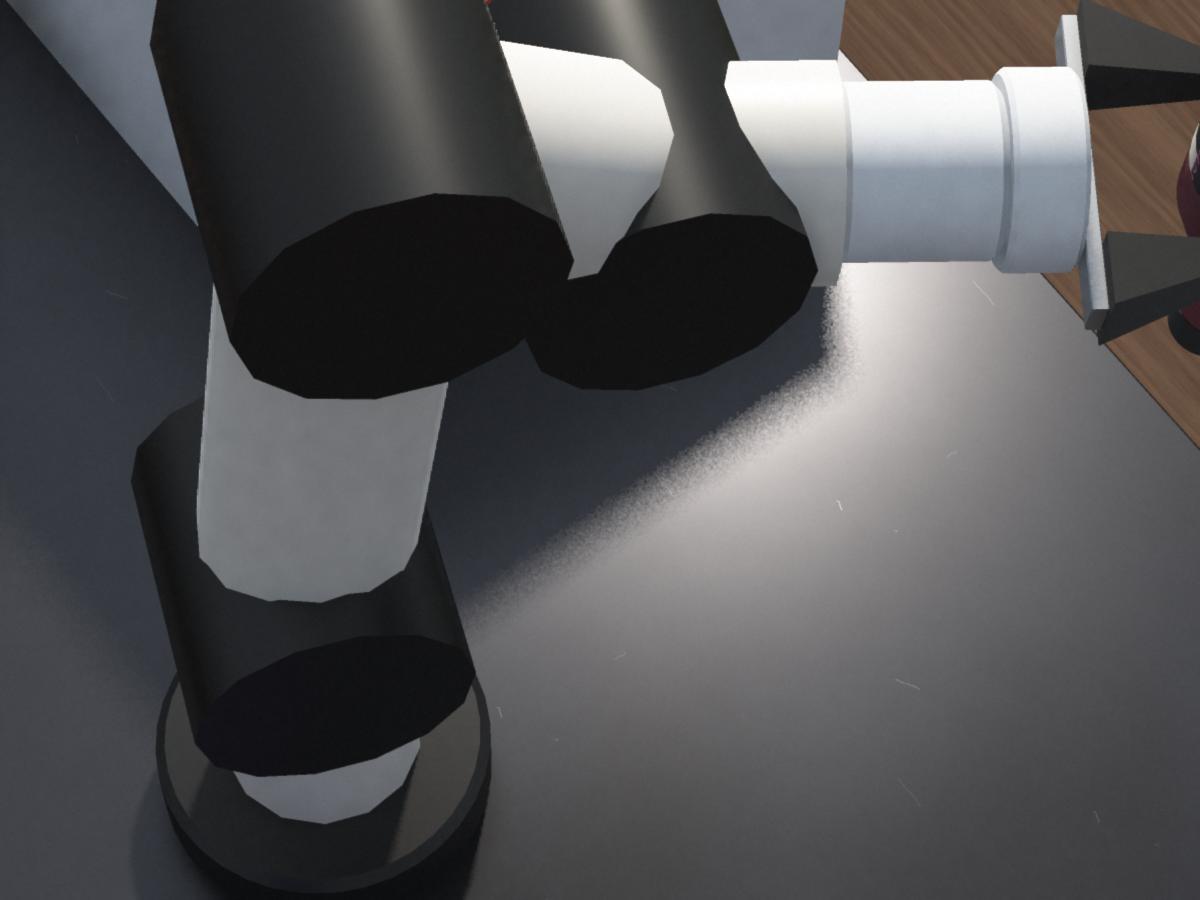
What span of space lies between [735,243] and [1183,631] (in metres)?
0.38

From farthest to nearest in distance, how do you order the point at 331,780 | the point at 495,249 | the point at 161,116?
the point at 161,116 → the point at 331,780 → the point at 495,249

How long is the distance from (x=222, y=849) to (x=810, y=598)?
0.881 ft

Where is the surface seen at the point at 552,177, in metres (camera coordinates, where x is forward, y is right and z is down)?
(0.954, -0.014, -0.082)

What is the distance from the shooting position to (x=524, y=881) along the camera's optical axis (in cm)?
125.8

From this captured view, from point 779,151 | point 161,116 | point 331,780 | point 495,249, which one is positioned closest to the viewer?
point 495,249

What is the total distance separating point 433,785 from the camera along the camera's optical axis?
1.24 metres

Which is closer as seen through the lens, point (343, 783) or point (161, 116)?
point (343, 783)

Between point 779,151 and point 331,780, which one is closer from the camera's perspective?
point 779,151

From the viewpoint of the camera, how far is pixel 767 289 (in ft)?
3.48

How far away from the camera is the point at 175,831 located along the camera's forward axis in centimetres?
125.9

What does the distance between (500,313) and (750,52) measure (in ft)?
1.49

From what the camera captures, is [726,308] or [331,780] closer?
[726,308]

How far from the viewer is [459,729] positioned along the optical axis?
1.25 metres

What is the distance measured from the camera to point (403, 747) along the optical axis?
1218mm

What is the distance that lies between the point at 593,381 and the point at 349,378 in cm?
16.4

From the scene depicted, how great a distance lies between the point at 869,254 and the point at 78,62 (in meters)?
0.50

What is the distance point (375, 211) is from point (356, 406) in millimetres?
126

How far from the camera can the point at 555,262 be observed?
909 millimetres

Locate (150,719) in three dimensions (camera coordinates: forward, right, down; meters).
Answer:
(1.291, -0.182, 0.109)

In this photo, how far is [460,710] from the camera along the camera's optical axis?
1.26 m

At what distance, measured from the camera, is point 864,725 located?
4.246ft

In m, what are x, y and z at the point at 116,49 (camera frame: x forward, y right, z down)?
(1.366, -0.207, -0.172)
